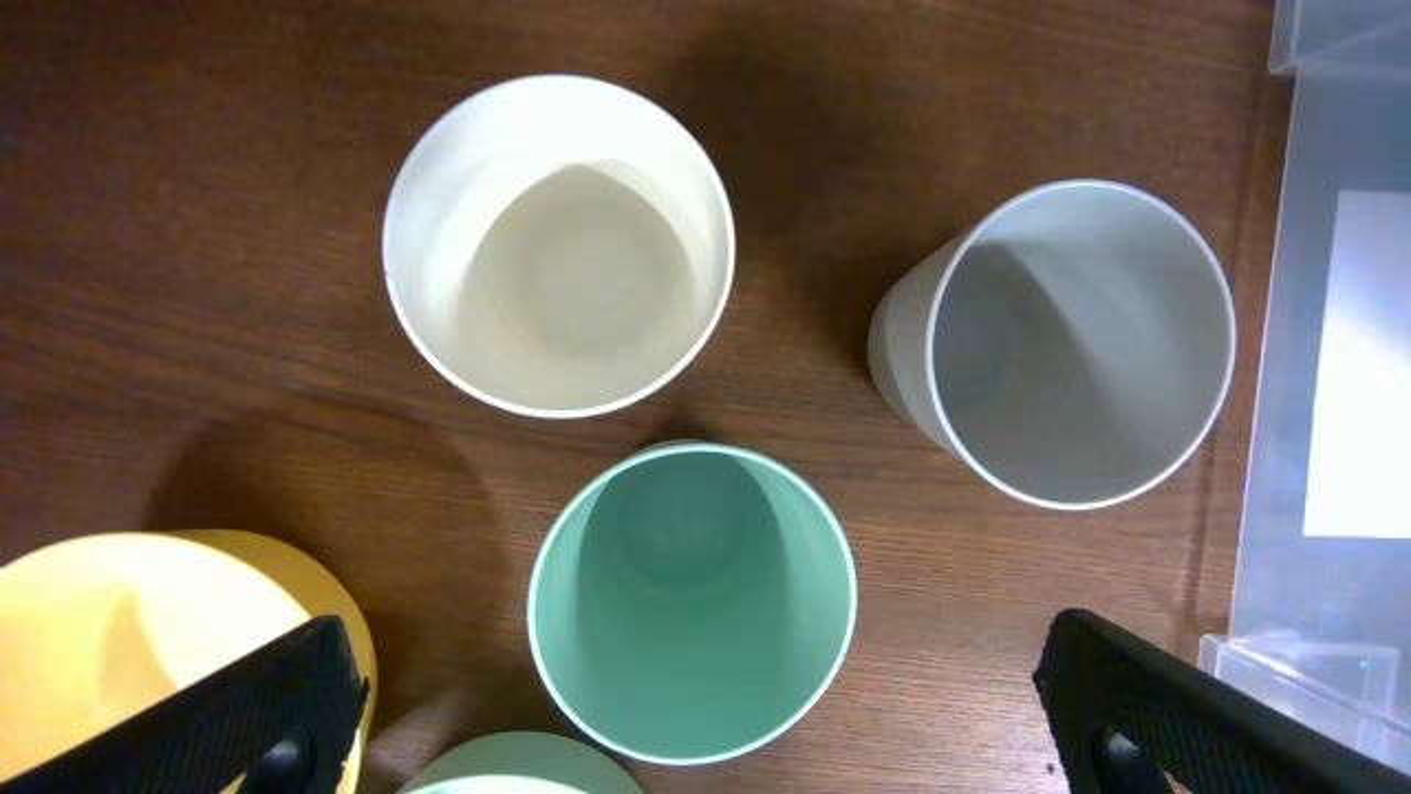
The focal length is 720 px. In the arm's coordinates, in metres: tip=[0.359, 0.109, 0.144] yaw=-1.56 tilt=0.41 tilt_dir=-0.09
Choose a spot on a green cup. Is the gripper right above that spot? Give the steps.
Green cup: at (693, 587)
Spot straight below the gripper: (685, 476)
Error right in the picture ≈ 0.003 m
Error up in the picture ≈ -0.039 m
Picture right, in the arm's axes = (cos(yaw), sin(yaw)) = (cos(-1.56), sin(-1.56)) = (0.011, -1.000)
Picture up, in the arm's axes = (-sin(yaw), cos(yaw)) = (1.000, 0.011)
Move = error right * picture right + error up * picture up = 0.003 * (0.011, -1.000) + (-0.039) * (1.000, 0.011) = (-0.039, -0.003) m
New position = tip + move = (0.359, 0.109) + (-0.039, -0.003) = (0.320, 0.106) m
Distance to move = sqrt((-0.039)^2 + (-0.003)^2) = 0.039 m
Lined up (within 0.02 m)? 0.039 >= 0.02, so no
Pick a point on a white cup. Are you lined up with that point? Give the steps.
White cup: at (1050, 345)
Spot straight below the gripper: (685, 476)
Error right in the picture ≈ 0.119 m
Error up in the picture ≈ 0.045 m
Picture right, in the arm's axes = (cos(yaw), sin(yaw)) = (cos(-1.56), sin(-1.56)) = (0.011, -1.000)
Picture up, in the arm's axes = (-sin(yaw), cos(yaw)) = (1.000, 0.011)
Move = error right * picture right + error up * picture up = 0.119 * (0.011, -1.000) + 0.045 * (1.000, 0.011) = (0.046, -0.119) m
New position = tip + move = (0.359, 0.109) + (0.046, -0.119) = (0.405, -0.010) m
Distance to move = sqrt(0.046^2 + (-0.119)^2) = 0.128 m
Lined up (within 0.02 m)? 0.128 >= 0.02, so no
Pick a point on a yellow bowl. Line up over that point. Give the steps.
Yellow bowl: at (135, 607)
Spot straight below the gripper: (685, 476)
Error right in the picture ≈ -0.185 m
Error up in the picture ≈ -0.045 m
Picture right, in the arm's axes = (cos(yaw), sin(yaw)) = (cos(-1.56), sin(-1.56)) = (0.011, -1.000)
Picture up, in the arm's axes = (-sin(yaw), cos(yaw)) = (1.000, 0.011)
Move = error right * picture right + error up * picture up = -0.185 * (0.011, -1.000) + (-0.045) * (1.000, 0.011) = (-0.047, 0.185) m
New position = tip + move = (0.359, 0.109) + (-0.047, 0.185) = (0.312, 0.294) m
Distance to move = sqrt((-0.047)^2 + 0.185^2) = 0.191 m
Lined up already (within 0.02 m)? 0.191 >= 0.02, so no
